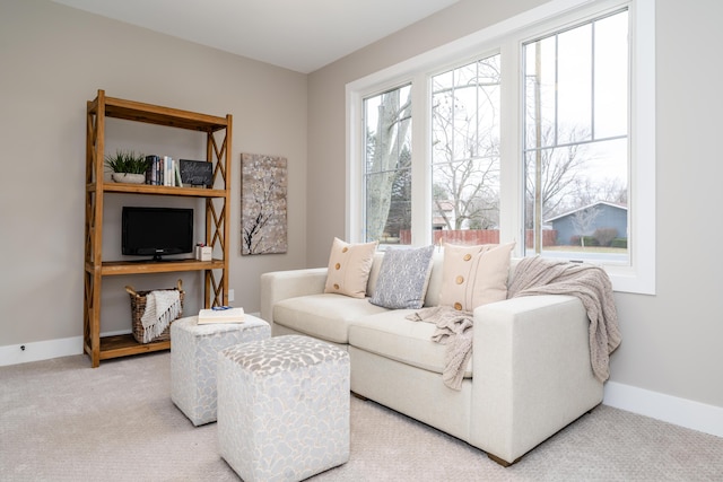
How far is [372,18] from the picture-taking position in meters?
3.54

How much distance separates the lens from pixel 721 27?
208 centimetres

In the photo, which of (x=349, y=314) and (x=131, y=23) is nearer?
(x=349, y=314)

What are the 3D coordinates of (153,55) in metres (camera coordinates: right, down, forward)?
(-1.84, -1.63, 3.79)

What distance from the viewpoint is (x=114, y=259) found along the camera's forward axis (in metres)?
3.59

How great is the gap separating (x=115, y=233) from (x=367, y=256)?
2.14 meters

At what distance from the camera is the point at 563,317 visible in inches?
79.0

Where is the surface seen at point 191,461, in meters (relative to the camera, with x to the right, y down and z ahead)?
(-0.73, 0.95, 1.85)

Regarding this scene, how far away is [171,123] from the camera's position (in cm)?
375

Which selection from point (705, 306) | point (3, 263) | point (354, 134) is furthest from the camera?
point (354, 134)

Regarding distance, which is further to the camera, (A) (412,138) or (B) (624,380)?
(A) (412,138)

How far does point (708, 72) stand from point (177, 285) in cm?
390

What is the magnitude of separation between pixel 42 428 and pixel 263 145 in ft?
10.2

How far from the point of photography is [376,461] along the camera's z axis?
72.7 inches

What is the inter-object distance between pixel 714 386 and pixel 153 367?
3.39m

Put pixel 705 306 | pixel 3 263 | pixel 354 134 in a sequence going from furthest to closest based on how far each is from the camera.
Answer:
pixel 354 134 > pixel 3 263 > pixel 705 306

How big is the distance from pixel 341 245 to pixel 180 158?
1.77 metres

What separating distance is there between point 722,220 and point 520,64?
1552mm

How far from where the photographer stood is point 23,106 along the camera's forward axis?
320 centimetres

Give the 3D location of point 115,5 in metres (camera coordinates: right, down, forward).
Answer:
(-1.91, -1.84, 3.34)

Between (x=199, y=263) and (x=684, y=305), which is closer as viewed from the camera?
(x=684, y=305)

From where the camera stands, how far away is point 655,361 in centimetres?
229

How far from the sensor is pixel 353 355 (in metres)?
2.55
